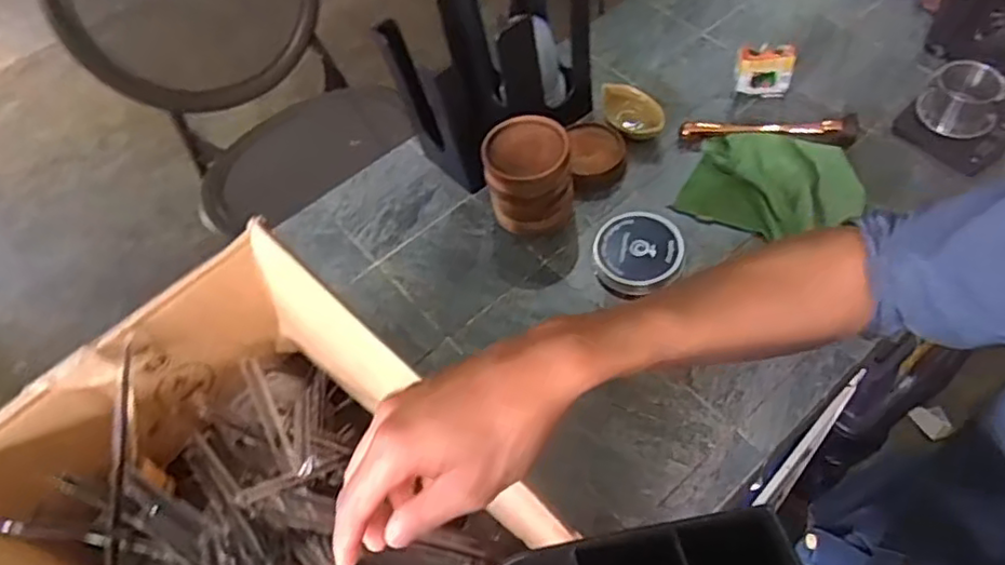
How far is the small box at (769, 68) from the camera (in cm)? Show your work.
Edges: (734, 71), (794, 71)
Physical size ≈ 8.0 cm
Size in pixels = 794 − 734 = 60 px
Focal length ≈ 670 px
Distance = focal length × physical size / size in pixels = 670 × 8.0 / 60 = 89.3 cm
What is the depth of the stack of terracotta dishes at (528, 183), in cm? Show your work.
Edges: (528, 115), (528, 236)
Physical size ≈ 14.5 cm
Size in pixels = 236 − 115 = 121 px
Distance = focal length × physical size / size in pixels = 670 × 14.5 / 121 = 80.3 cm
